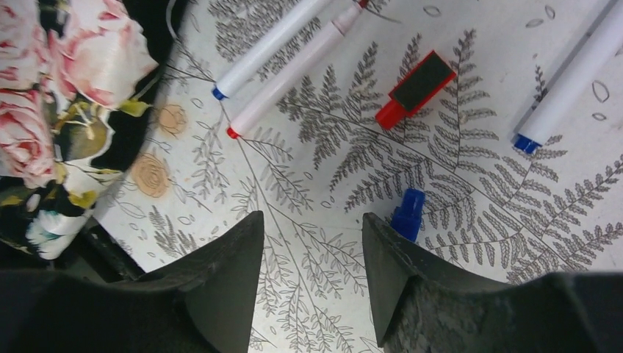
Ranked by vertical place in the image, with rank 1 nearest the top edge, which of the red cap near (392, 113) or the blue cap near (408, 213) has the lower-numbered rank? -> The red cap.
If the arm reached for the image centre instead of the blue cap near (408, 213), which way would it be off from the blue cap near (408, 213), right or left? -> Left.
